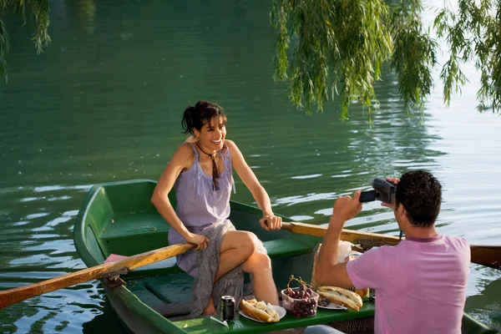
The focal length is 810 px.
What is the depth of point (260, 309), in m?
4.855
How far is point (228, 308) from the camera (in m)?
4.848
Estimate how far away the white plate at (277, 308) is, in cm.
492.2
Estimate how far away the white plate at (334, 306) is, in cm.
501.6
